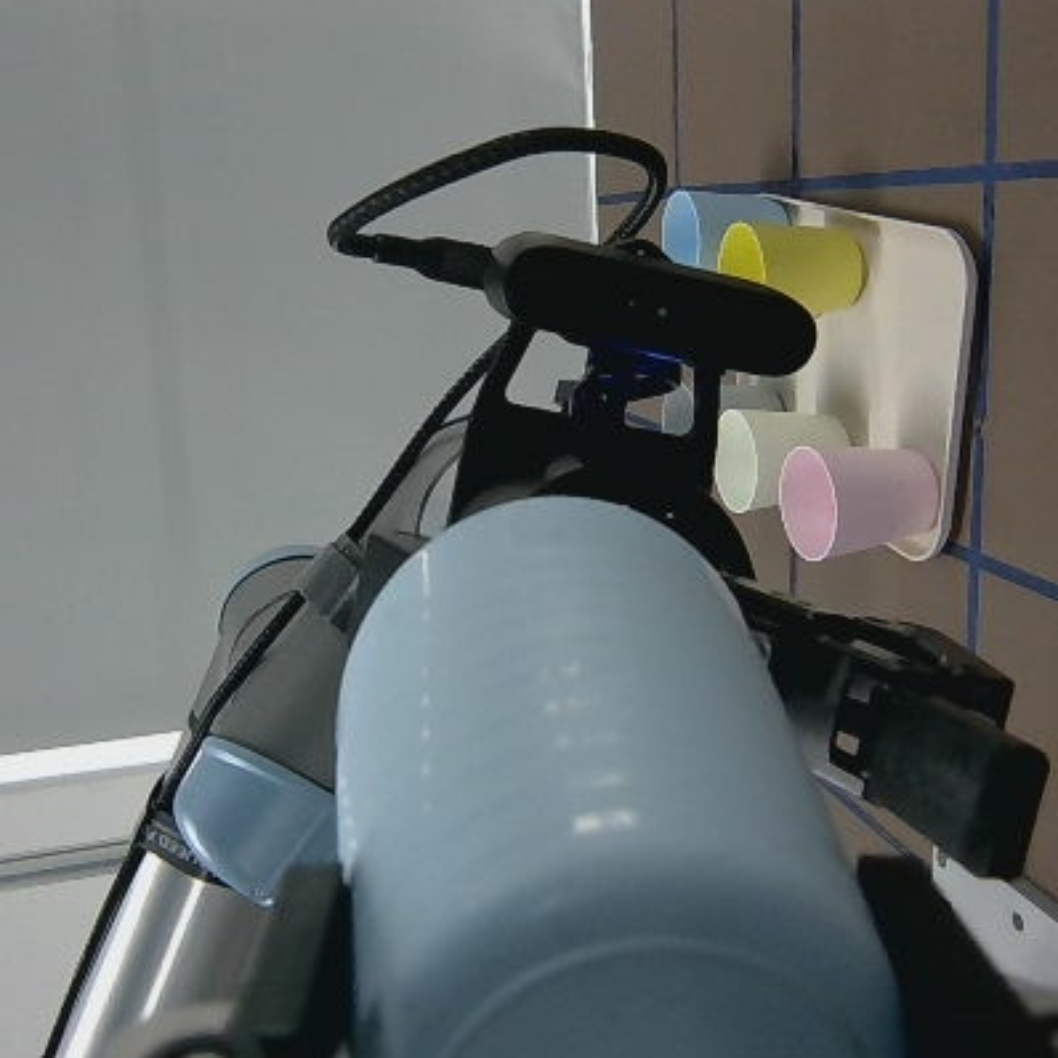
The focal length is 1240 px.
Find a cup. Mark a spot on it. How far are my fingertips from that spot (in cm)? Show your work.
Where the fingertips would meet: pixel (601, 921), depth ≈ 16.0 cm
Cup: pixel (851, 501), depth ≈ 78.9 cm
Forward = object depth - fingertip depth = 78.9 - 16.0 = 62.9 cm
Right of the fingertips ≈ 20.6 cm
Down from the fingertips ≈ -4.2 cm
Total distance = sqrt(forward^2 + right^2 + down^2) = sqrt(62.9^2 + 20.6^2 + (-4.2)^2) = 66.3 cm
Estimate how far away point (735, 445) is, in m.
0.944
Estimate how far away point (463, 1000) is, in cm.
11.9
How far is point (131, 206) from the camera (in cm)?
202.1
